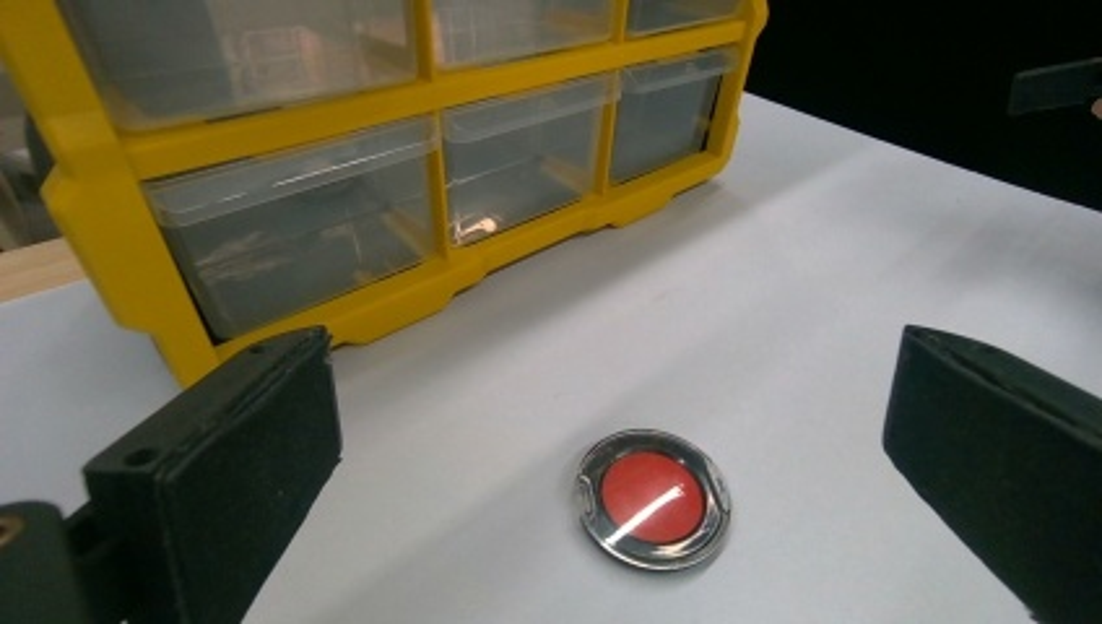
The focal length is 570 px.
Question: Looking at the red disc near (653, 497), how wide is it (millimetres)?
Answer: about 39 millimetres

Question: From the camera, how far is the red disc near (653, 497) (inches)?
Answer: about 8.9 inches

